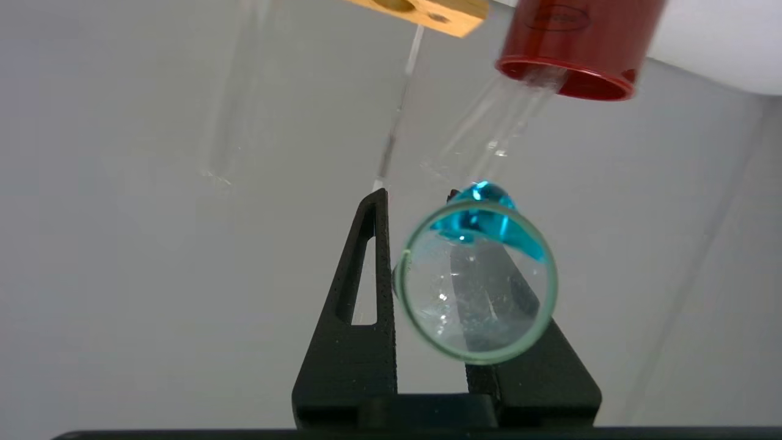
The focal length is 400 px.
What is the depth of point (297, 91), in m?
0.383
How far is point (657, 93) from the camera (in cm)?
43.1
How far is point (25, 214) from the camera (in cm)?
37.1
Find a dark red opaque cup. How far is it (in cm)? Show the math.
Position in the image: (582, 35)
Endpoints: (502, 50), (646, 50)
Size in pixels = 646 - 502 = 144 px
Actual size ~ 7.4 cm
Depth = focal length * actual size / size in pixels = 400 * 7.4 / 144 = 20.6 cm
